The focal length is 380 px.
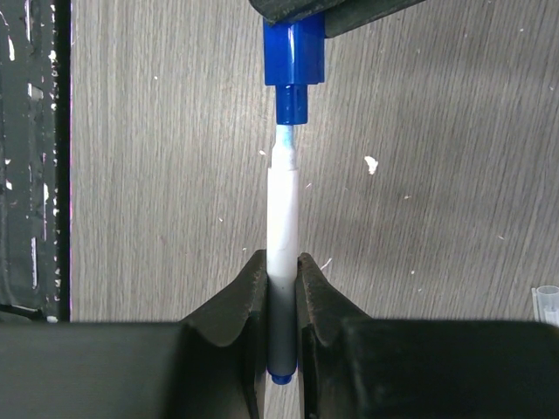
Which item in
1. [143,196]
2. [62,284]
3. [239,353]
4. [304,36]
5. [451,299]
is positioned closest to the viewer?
[239,353]

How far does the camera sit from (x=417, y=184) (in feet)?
0.686

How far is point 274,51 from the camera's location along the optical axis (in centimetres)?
9.6

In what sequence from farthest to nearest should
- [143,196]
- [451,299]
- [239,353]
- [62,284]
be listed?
[62,284] > [143,196] > [451,299] > [239,353]

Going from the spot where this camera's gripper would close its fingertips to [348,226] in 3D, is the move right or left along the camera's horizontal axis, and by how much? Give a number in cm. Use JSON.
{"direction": "right", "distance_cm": 4.1}

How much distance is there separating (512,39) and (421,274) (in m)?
0.132

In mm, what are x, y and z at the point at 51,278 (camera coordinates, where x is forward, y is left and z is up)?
(274, 165, -50)

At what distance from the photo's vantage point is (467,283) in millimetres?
214

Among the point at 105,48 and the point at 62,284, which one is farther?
the point at 62,284

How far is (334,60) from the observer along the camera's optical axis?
20.5 cm

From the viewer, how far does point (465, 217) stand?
8.15 inches

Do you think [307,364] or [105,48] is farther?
[105,48]

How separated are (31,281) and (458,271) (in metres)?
0.292

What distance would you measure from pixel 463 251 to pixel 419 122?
0.077 metres

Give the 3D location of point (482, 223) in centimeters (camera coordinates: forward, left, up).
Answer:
(20.6, -11.3, -0.8)

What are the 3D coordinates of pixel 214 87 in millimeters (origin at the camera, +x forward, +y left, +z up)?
(221, 38, 71)

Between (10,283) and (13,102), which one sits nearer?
(13,102)

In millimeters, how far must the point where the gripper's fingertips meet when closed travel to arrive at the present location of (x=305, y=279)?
39

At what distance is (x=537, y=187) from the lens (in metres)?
0.196

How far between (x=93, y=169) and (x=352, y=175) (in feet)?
0.545

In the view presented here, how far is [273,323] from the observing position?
0.111 metres

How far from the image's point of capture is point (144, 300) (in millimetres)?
261

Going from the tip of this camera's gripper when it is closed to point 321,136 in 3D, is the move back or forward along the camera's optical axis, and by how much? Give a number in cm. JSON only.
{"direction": "forward", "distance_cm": 6.5}

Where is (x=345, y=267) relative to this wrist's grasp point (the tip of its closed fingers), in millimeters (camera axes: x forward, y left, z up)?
(78, -39, -15)

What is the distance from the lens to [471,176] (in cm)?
20.2

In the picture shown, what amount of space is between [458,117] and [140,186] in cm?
19.3

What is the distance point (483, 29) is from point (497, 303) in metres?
0.149
